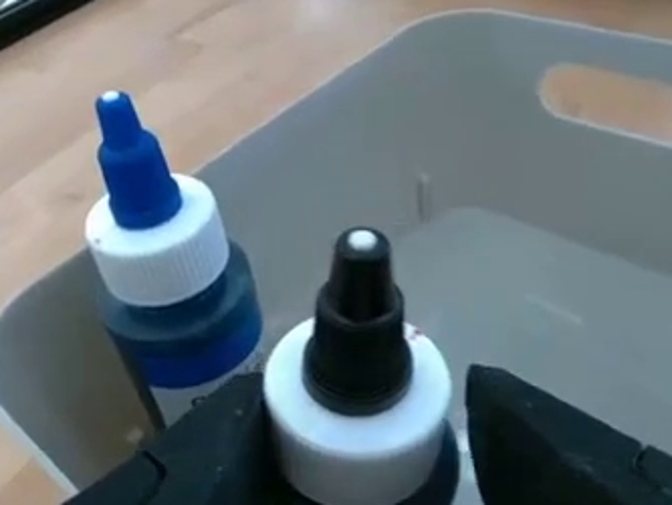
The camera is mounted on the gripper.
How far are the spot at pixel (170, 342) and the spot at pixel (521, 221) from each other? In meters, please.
0.169 meters
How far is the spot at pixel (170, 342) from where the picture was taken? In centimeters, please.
13.5 centimeters
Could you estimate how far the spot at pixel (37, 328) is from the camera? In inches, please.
5.9 inches
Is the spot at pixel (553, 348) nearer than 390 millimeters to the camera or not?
yes
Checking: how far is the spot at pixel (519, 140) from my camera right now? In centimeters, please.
24.5 centimeters
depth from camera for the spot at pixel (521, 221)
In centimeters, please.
26.2 centimeters
